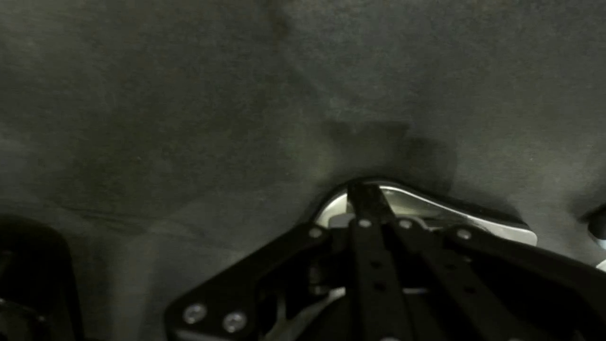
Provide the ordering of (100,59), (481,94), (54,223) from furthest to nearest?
(54,223)
(481,94)
(100,59)

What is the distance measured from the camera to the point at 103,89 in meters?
0.145

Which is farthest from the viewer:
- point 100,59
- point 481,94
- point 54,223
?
point 54,223

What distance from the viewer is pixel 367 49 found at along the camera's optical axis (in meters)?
0.144

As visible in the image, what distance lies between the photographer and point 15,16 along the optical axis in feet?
0.406

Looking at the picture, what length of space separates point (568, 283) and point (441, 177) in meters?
0.109

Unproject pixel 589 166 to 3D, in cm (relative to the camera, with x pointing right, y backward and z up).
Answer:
(16.9, -20.6, 0.3)

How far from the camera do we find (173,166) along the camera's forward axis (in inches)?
6.96

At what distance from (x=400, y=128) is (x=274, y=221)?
9.3 cm

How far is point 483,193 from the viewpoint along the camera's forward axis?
0.215 meters

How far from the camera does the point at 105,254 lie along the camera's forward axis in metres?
0.220

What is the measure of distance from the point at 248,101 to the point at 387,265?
3.77 inches

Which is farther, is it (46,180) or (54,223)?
(54,223)

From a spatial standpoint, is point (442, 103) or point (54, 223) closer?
point (442, 103)

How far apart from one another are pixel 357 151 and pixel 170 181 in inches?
3.92

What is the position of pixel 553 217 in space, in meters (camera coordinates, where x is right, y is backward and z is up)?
(0.171, -0.239, -0.031)

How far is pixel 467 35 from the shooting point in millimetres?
144

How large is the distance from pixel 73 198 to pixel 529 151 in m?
0.249

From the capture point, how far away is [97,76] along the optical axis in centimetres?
14.1

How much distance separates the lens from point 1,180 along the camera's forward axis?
0.173 m

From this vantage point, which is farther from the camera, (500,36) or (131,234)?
(131,234)

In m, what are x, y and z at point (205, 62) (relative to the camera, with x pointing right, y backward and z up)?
(-0.040, -0.142, 0.045)

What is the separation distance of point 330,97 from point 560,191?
16.8cm
